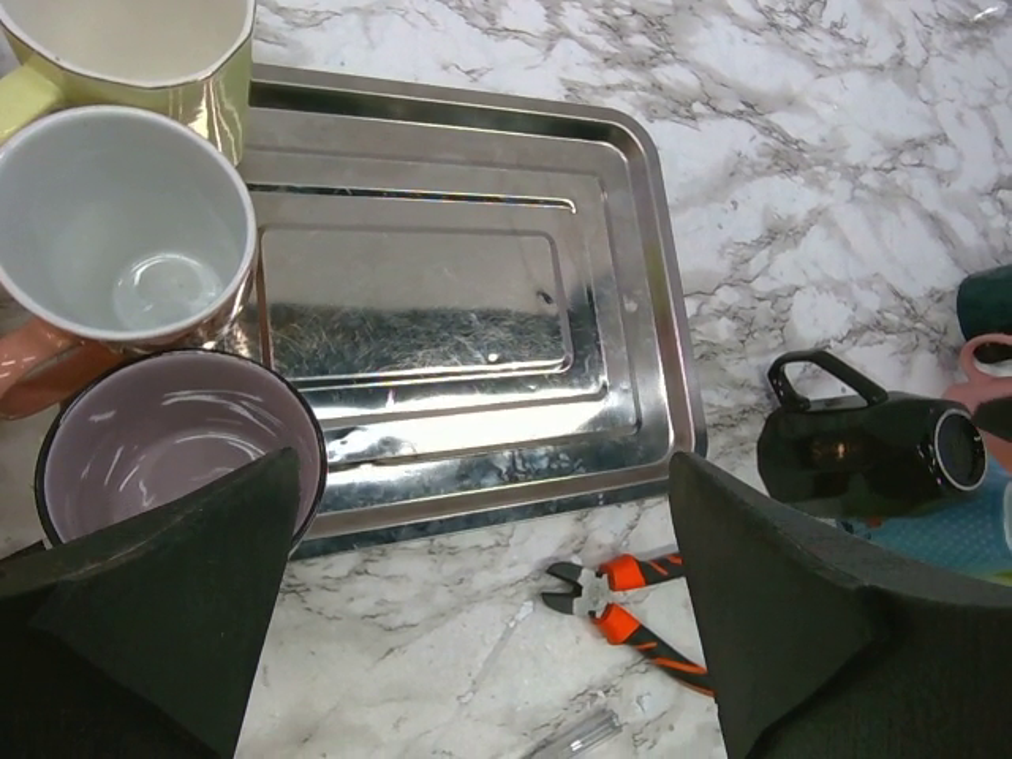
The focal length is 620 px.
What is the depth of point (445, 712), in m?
0.320
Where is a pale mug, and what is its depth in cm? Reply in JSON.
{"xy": [128, 244], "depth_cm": 26.1}
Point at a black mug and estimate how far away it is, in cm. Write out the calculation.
Position in the image: (873, 454)
Opposite edges: (840, 516), (888, 392)
Size in the image = √((888 - 840)² + (516 - 392)²) = 133 px
Real size ≈ 8.3 cm
Depth = focal length · real size / size in the image = 620 · 8.3 / 133 = 38.7 cm
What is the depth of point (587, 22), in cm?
43.6
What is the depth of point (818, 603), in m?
0.078
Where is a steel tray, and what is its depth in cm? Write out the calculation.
Position in the image: (468, 299)
Opposite edges: (415, 85), (488, 522)
Size in the image = √((488 - 415)² + (522 - 85)²) = 443 px
Real size ≈ 25.6 cm
Depth = focal length · real size / size in the image = 620 · 25.6 / 443 = 35.8 cm
